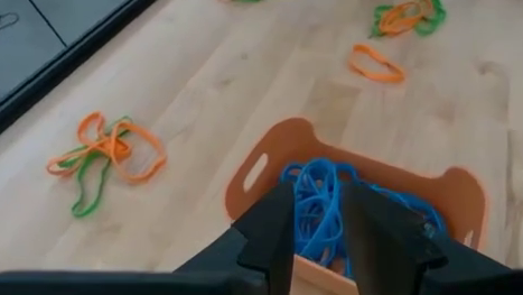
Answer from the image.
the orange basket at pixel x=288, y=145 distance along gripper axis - 6.7 in
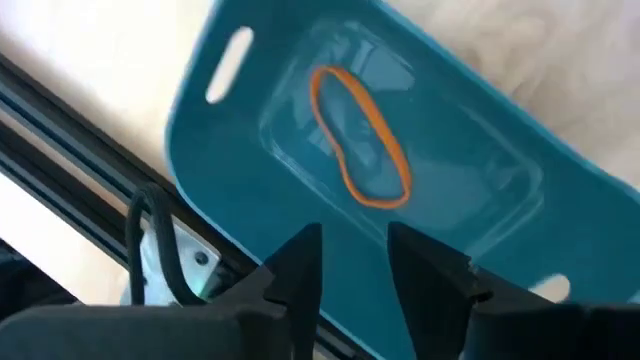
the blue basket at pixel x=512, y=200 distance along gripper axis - 1.6 in
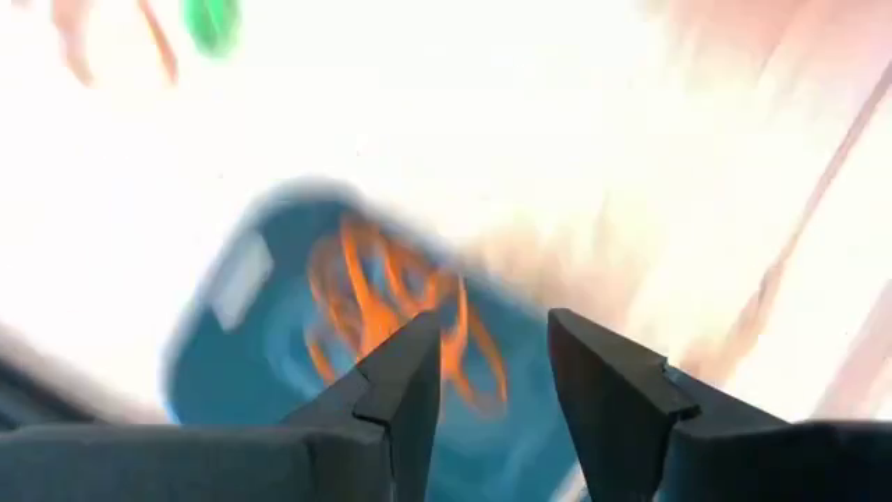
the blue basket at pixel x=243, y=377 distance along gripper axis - 3.3 in
